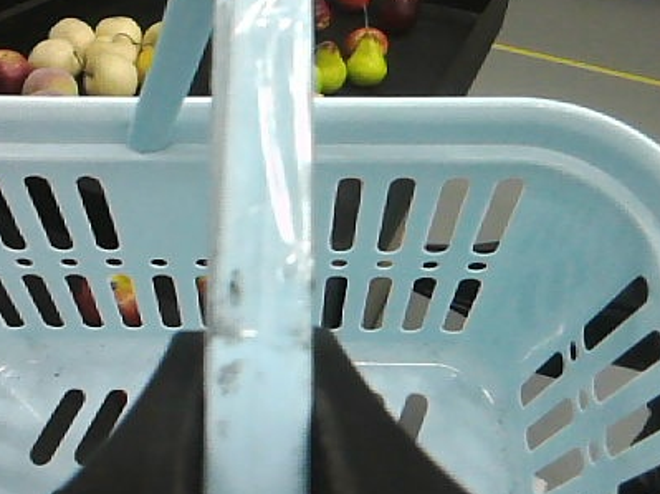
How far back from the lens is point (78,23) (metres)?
about 1.285 m
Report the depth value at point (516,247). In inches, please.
about 11.3 in
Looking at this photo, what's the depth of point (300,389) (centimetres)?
about 9.9 cm
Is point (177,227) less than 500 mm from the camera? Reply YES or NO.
YES
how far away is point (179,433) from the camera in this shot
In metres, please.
about 0.093 m
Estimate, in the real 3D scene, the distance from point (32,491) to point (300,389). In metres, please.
about 0.260 m
